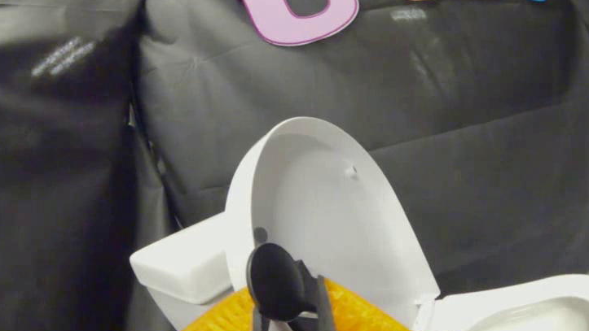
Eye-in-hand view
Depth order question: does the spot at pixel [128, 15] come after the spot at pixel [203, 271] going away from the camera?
Yep.
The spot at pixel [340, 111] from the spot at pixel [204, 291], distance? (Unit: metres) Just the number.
0.516
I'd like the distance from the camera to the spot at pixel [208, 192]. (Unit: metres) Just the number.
0.649
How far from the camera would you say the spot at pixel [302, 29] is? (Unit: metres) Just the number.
0.564
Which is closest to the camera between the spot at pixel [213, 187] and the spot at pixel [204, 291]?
spot at pixel [204, 291]
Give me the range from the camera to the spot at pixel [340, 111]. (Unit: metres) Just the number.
0.586
